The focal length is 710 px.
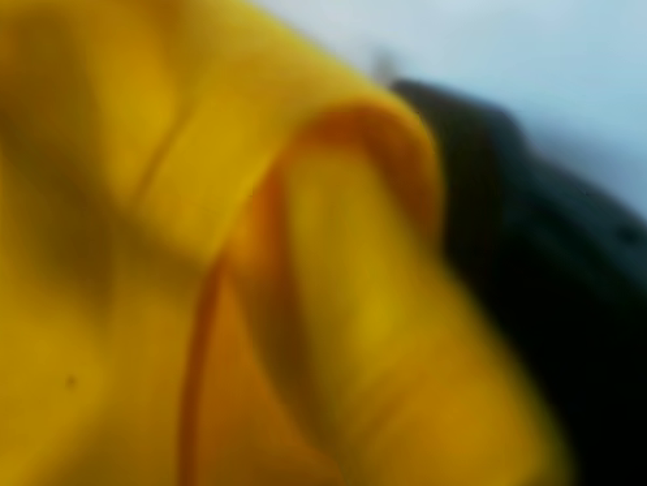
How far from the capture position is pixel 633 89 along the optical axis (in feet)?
0.374

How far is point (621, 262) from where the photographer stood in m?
0.072

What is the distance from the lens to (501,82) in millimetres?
119

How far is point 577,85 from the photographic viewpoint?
4.56 inches

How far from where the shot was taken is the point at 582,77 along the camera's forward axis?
0.379 feet

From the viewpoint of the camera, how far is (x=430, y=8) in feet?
0.397

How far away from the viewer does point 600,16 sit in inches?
4.51
